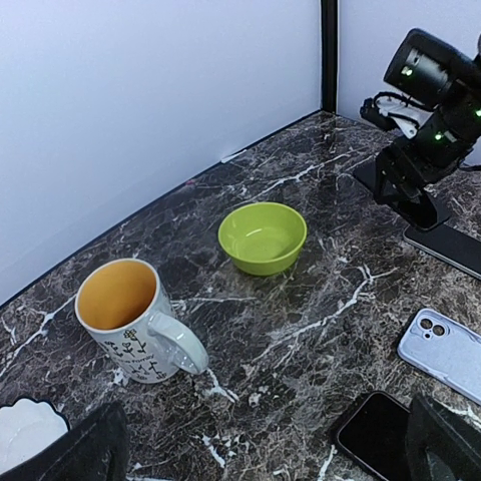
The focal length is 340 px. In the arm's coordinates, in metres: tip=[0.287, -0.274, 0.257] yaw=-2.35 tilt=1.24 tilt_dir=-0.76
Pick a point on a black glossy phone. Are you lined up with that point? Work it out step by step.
Black glossy phone: at (370, 438)
Going straight down, the gripper lands: below the image
Error right in the image ≈ 0.083 m
Error up in the image ≈ 0.047 m
Image right, in the arm's axes = (cos(yaw), sin(yaw)) = (cos(-2.35), sin(-2.35)) = (-0.703, -0.711)
Image up, in the arm's axes = (-sin(yaw), cos(yaw)) = (0.711, -0.703)
Move = error right · image right + error up · image up = 0.083 · (-0.703, -0.711) + 0.047 · (0.711, -0.703) = (-0.025, -0.092) m
Goal = tip + move = (0.287, -0.274) + (-0.025, -0.092) = (0.262, -0.366) m
Length of the move = √((-0.025)² + (-0.092)²) = 0.095 m
Lined up (within 0.02 m)? 0.095 ≥ 0.02, so no
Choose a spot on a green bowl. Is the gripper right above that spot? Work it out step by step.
Green bowl: at (263, 234)
Going straight down, the gripper lands: below the image
Error right in the image ≈ -0.017 m
Error up in the image ≈ 0.333 m
Image right, in the arm's axes = (cos(yaw), sin(yaw)) = (cos(-2.35), sin(-2.35)) = (-0.703, -0.711)
Image up, in the arm's axes = (-sin(yaw), cos(yaw)) = (0.711, -0.703)
Move = error right · image right + error up · image up = -0.017 · (-0.703, -0.711) + 0.333 · (0.711, -0.703) = (0.249, -0.222) m
Goal = tip + move = (0.287, -0.274) + (0.249, -0.222) = (0.536, -0.496) m
Length of the move = √(0.249² + (-0.222)²) = 0.334 m
Lined up (within 0.02 m)? 0.334 ≥ 0.02, so no
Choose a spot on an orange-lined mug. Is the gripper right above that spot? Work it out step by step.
Orange-lined mug: at (122, 303)
Going straight down, the gripper lands: below the image
Error right in the image ≈ -0.166 m
Error up in the image ≈ 0.179 m
Image right, in the arm's axes = (cos(yaw), sin(yaw)) = (cos(-2.35), sin(-2.35)) = (-0.703, -0.711)
Image up, in the arm's axes = (-sin(yaw), cos(yaw)) = (0.711, -0.703)
Move = error right · image right + error up · image up = -0.166 · (-0.703, -0.711) + 0.179 · (0.711, -0.703) = (0.244, -0.008) m
Goal = tip + move = (0.287, -0.274) + (0.244, -0.008) = (0.531, -0.282) m
Length of the move = √(0.244² + (-0.008)²) = 0.244 m
Lined up (within 0.02 m)? 0.244 ≥ 0.02, so no
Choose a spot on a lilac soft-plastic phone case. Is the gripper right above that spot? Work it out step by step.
Lilac soft-plastic phone case: at (456, 356)
Going straight down, the gripper lands: below the image
Error right in the image ≈ 0.202 m
Error up in the image ≈ 0.125 m
Image right, in the arm's axes = (cos(yaw), sin(yaw)) = (cos(-2.35), sin(-2.35)) = (-0.703, -0.711)
Image up, in the arm's axes = (-sin(yaw), cos(yaw)) = (0.711, -0.703)
Move = error right · image right + error up · image up = 0.202 · (-0.703, -0.711) + 0.125 · (0.711, -0.703) = (-0.053, -0.231) m
Goal = tip + move = (0.287, -0.274) + (-0.053, -0.231) = (0.234, -0.505) m
Length of the move = √((-0.053)² + (-0.231)²) = 0.237 m
Lined up (within 0.02 m)? 0.237 ≥ 0.02, so no
